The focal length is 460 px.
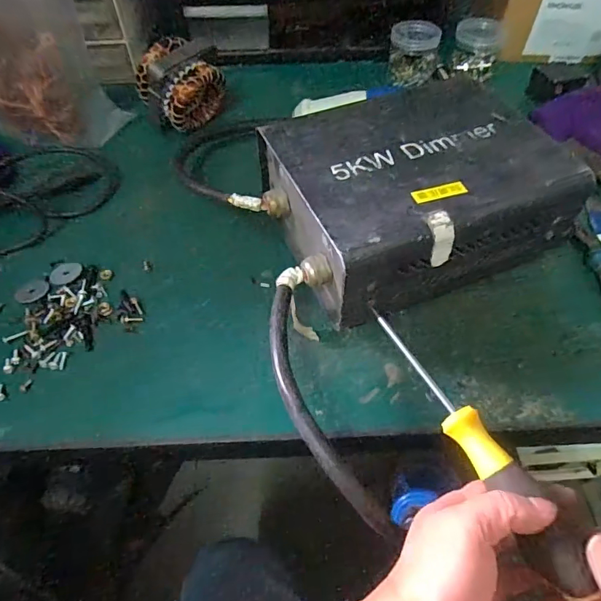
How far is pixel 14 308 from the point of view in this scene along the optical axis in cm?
40.5

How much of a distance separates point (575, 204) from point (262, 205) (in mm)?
260

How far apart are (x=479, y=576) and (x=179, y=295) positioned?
30.8cm

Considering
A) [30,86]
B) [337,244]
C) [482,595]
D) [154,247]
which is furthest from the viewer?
[30,86]

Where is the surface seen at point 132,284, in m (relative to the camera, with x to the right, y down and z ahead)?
(-0.155, -0.014, 0.423)

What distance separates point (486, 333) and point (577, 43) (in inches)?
20.23

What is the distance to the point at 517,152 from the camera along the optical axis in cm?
36.8

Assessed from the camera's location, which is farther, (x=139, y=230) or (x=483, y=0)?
(x=483, y=0)

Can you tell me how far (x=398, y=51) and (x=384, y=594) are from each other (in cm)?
61.5

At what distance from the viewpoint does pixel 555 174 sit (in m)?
0.35

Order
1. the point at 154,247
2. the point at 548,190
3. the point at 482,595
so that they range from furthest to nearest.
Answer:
1. the point at 154,247
2. the point at 548,190
3. the point at 482,595

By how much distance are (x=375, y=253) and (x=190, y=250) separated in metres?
0.21

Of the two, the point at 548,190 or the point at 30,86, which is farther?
the point at 30,86

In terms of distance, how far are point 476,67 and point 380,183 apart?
1.249 ft

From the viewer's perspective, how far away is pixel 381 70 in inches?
25.60

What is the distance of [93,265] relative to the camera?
0.44 m

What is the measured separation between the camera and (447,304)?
40.2 cm

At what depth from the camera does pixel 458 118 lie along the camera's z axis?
0.40 metres

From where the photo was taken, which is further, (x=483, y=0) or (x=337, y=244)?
(x=483, y=0)

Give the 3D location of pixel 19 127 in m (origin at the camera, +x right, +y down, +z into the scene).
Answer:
(-0.335, -0.206, 0.545)

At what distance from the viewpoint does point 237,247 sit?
441 mm

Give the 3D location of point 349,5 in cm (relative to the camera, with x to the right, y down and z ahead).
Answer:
(6.7, -40.3, 62.3)

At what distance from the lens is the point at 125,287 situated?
420 mm
